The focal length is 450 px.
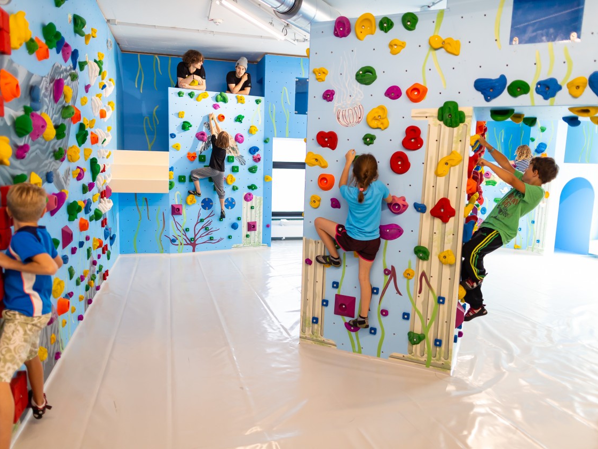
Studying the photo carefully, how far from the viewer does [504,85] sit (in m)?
2.64

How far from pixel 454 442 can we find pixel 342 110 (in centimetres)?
208

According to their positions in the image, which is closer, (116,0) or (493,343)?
(493,343)

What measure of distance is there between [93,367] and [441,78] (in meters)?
2.83

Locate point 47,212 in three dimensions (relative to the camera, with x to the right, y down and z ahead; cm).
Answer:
(-146, -7, 260)

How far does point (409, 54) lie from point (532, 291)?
3.18m

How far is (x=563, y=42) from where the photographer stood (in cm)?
249

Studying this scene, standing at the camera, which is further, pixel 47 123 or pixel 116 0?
pixel 116 0

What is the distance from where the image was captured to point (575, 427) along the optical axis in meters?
2.39

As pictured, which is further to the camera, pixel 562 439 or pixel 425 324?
pixel 425 324

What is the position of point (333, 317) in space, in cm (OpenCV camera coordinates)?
(25, 66, 324)

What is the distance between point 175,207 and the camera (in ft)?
20.0

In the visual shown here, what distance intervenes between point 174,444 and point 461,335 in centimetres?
205

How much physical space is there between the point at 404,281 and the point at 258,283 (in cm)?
214

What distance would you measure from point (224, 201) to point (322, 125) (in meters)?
3.46

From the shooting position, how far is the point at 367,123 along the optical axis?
9.88 feet

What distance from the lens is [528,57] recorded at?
2574mm

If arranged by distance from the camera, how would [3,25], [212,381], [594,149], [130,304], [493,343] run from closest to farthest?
[3,25], [212,381], [493,343], [130,304], [594,149]

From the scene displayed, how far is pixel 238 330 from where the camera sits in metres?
3.51

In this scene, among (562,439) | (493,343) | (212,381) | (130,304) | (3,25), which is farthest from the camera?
(130,304)

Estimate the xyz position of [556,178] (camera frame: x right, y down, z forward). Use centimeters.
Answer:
(381, -68, 674)

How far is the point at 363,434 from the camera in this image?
2.25m

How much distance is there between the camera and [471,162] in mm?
3007
